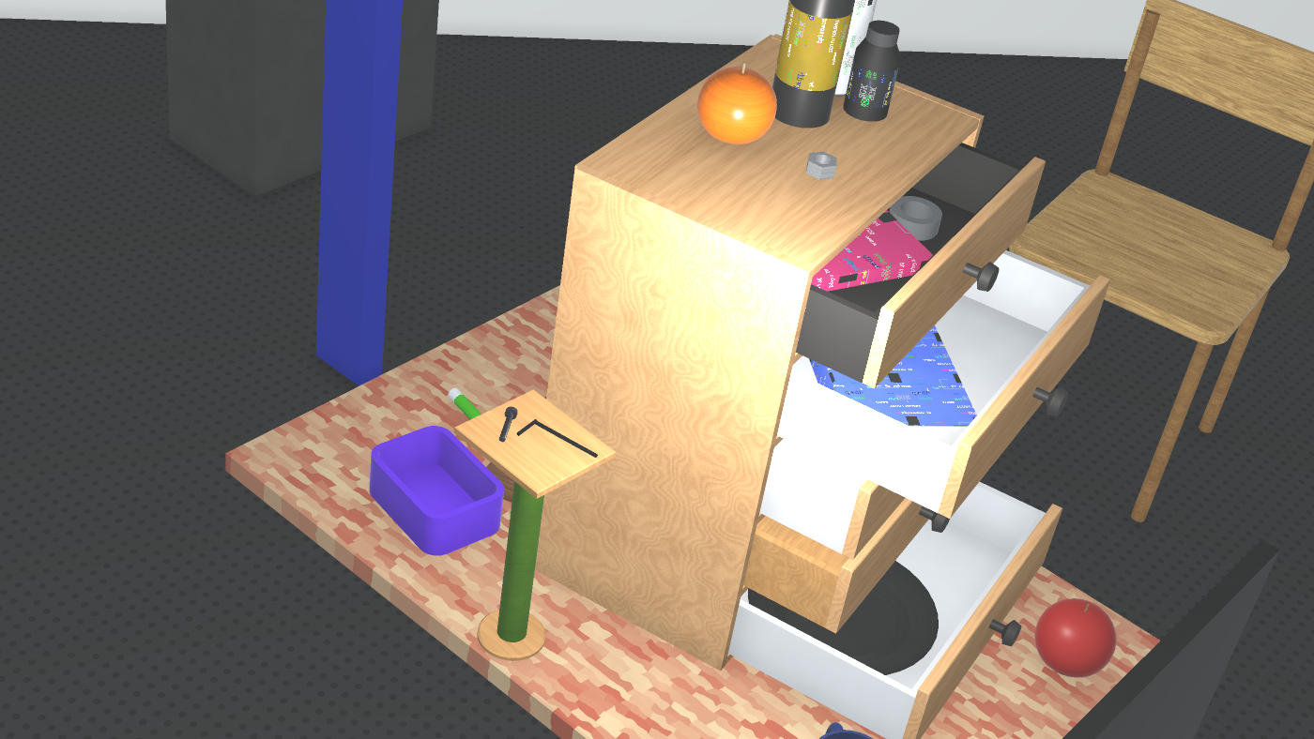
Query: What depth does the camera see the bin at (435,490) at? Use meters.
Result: 1.97 m
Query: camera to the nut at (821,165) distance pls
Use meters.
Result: 1.65 m
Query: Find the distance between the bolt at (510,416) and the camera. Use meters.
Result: 1.67 m
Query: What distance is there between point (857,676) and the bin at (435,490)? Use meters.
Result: 0.52 m
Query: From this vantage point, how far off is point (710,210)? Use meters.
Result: 1.59 m
